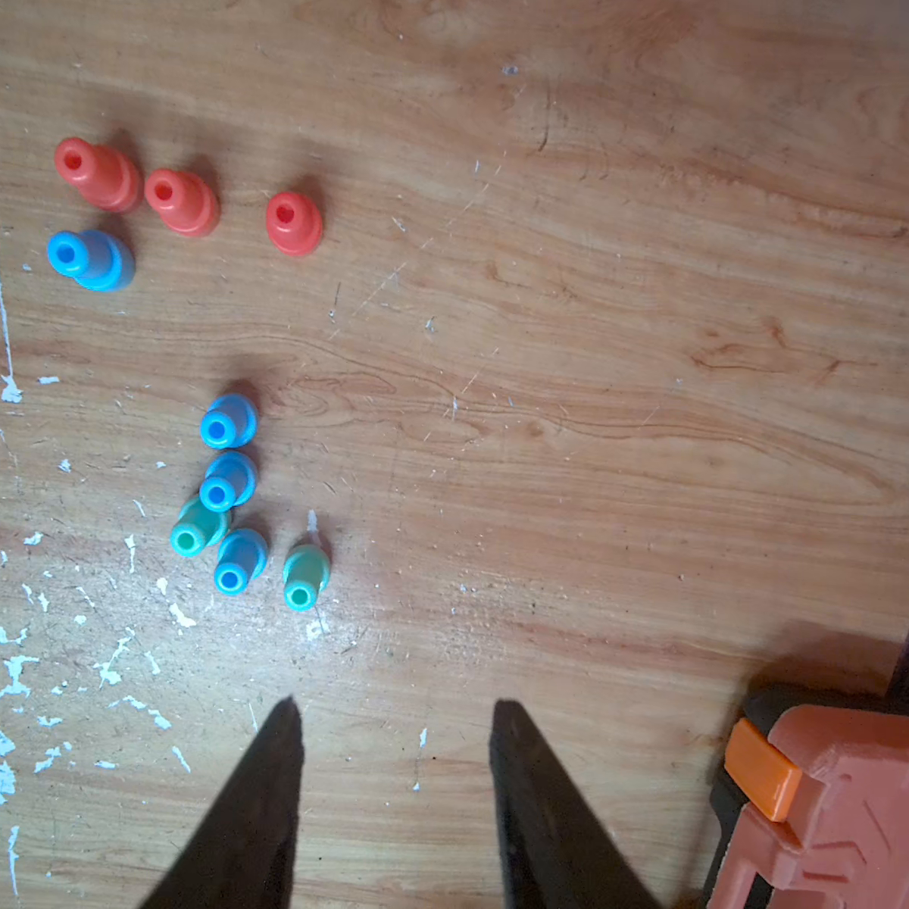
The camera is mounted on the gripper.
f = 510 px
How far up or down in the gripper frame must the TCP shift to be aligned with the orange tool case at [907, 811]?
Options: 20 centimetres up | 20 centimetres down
20 centimetres down
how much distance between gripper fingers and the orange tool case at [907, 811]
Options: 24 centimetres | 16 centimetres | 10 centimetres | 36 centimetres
36 centimetres
